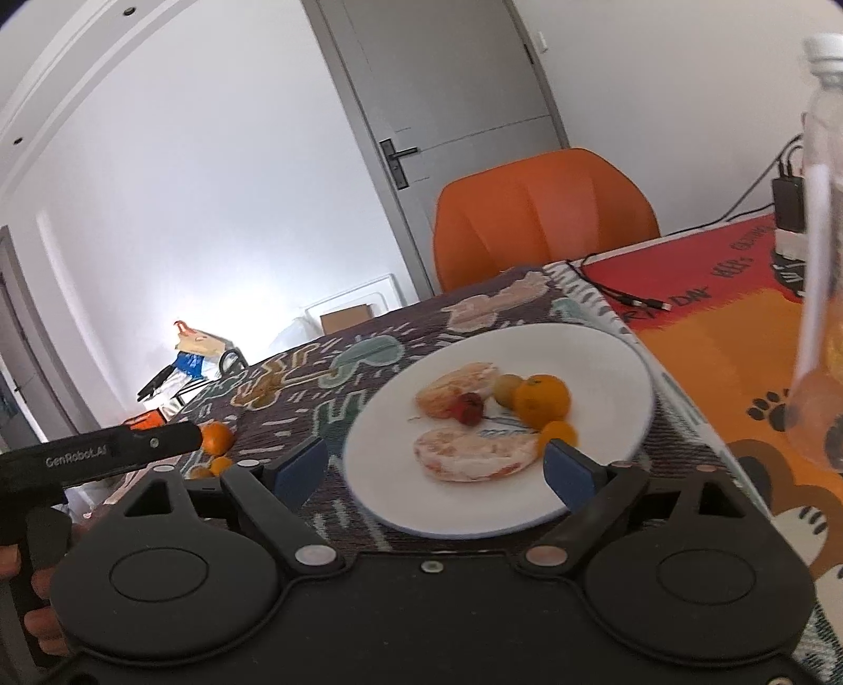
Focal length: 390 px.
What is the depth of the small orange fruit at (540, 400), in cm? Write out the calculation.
Physical span ~ 3.8 cm
Endpoints: (515, 413), (567, 387)
Span in the image = sqrt((567 - 515)**2 + (413 - 387)**2) = 58 px
Depth = focal length * physical span / span in the image = 390 * 3.8 / 58 = 25.6 cm
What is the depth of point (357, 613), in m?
0.04
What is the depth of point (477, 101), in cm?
146.1
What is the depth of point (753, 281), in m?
0.33
